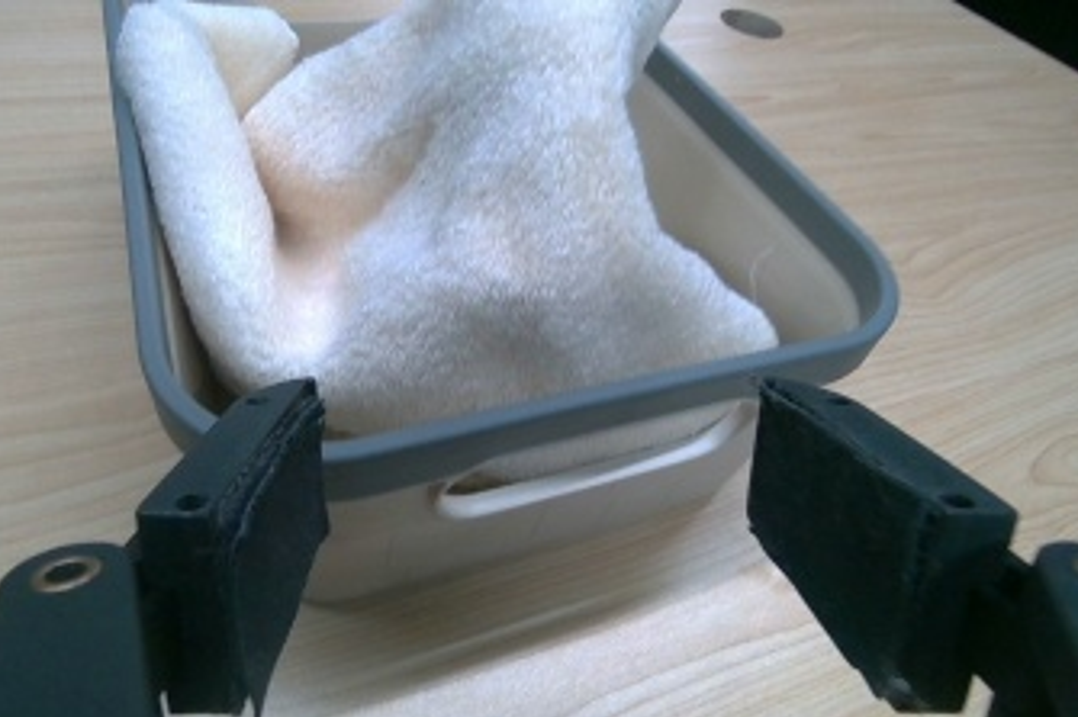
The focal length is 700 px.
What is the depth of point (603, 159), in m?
0.142
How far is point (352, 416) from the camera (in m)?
0.153
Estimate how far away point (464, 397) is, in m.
0.154
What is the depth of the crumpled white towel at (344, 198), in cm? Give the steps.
Physical size ≈ 11.3 cm
Opposite edges: (164, 237), (633, 138)
Apparent size = √((633 − 164)² + (237 − 138)²) = 479 px
Distance = focal length × physical size / apparent size = 700 × 11.3 / 479 = 16.5 cm
